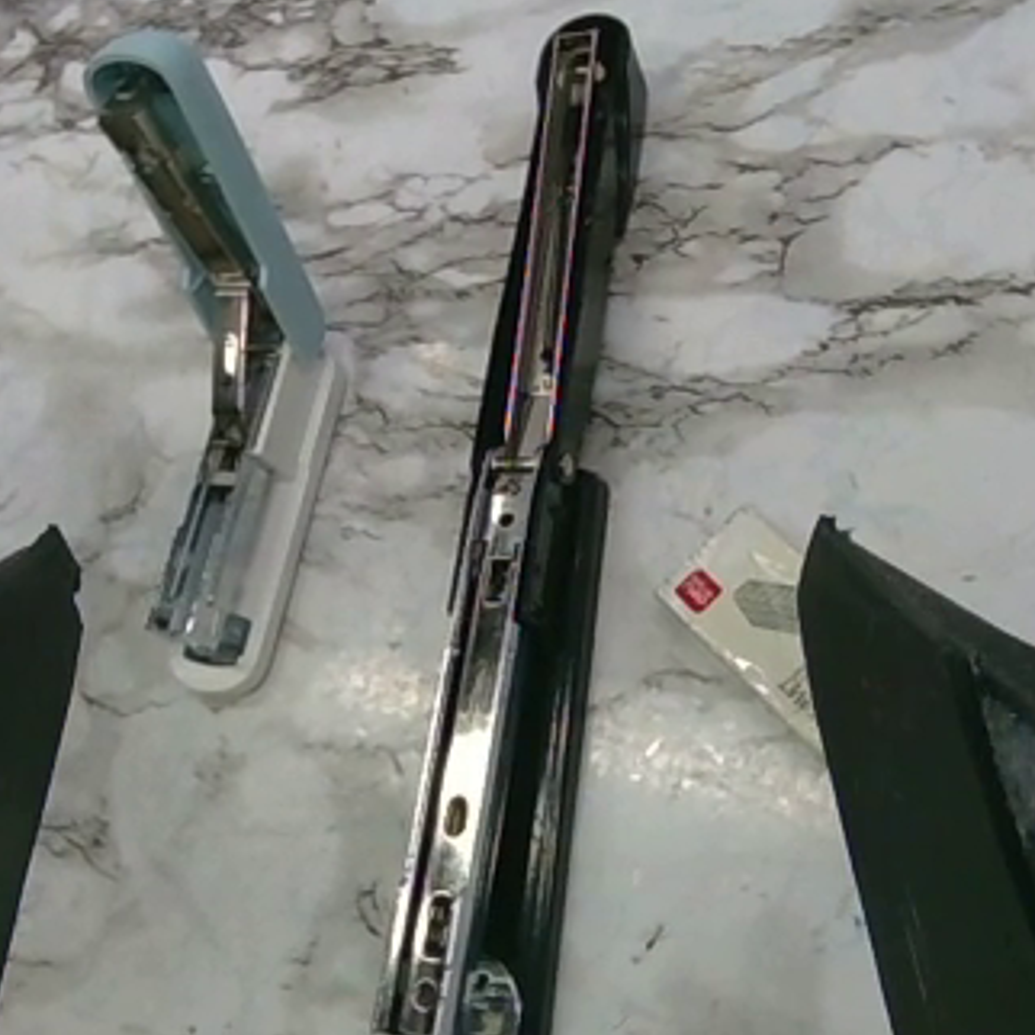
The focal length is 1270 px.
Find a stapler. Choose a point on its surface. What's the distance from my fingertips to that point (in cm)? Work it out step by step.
Where the fingertips would meet: pixel (435, 579), depth ≈ 14.9 cm
Stapler: pixel (281, 371), depth ≈ 35.7 cm
Ahead = object depth − fingertip depth = 35.7 − 14.9 = 20.8 cm
Right of the fingertips ≈ -5.2 cm
Down from the fingertips ≈ -3.1 cm
Total distance = √(ahead² + right² + down²) = √(20.8² + (-5.2)² + (-3.1)²) = 21.7 cm
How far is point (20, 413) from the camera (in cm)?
43.1
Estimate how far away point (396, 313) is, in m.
0.39
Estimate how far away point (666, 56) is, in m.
0.39
